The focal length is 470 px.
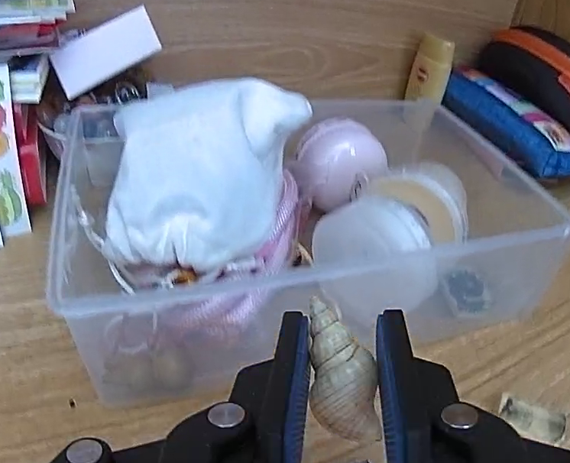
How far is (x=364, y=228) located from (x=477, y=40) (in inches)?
15.63

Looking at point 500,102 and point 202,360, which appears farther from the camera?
point 500,102

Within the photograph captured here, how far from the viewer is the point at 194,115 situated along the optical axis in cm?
20.4

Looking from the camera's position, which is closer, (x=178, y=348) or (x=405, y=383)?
(x=405, y=383)

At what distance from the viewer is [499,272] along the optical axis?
21.6 centimetres

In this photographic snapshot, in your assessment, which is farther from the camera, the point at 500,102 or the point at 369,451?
the point at 500,102

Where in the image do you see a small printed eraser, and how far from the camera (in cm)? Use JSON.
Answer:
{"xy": [534, 416], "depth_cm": 19.7}

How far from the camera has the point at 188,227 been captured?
19.4cm

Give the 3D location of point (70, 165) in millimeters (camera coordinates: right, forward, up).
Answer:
(-105, 210, 30)

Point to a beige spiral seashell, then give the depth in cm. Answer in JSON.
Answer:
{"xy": [341, 377], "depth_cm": 11.1}

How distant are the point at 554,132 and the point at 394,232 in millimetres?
271

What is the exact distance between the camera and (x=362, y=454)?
191mm

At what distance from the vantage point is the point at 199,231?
0.637 feet

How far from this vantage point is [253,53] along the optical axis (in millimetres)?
397

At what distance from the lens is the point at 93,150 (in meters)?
0.276

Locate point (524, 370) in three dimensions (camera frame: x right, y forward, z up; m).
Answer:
(0.134, 0.235, -0.082)

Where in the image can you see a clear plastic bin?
(529,240)

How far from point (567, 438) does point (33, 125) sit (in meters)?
0.362

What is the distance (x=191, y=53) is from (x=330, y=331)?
1.055ft

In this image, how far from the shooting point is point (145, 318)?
0.520 ft
